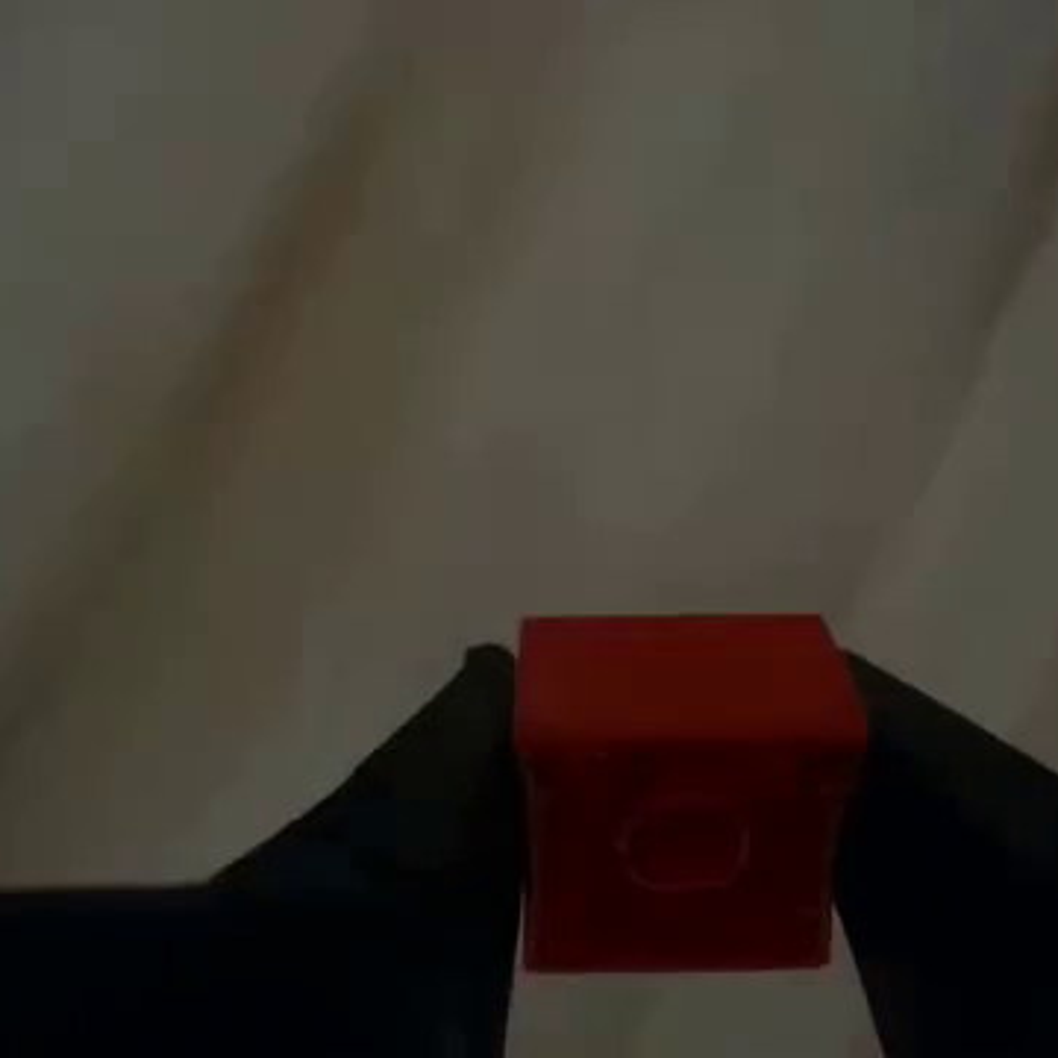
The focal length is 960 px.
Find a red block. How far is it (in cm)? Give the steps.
Location: (692, 718)
Edge pixels: (692, 618), (692, 968)
Apparent span = 968 - 618 = 350 px
Physical span ≈ 3.4 cm
Depth = focal length * physical span / apparent span = 960 * 3.4 / 350 = 9.3 cm
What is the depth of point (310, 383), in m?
0.18
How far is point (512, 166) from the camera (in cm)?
18.1
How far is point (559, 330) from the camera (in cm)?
18.3
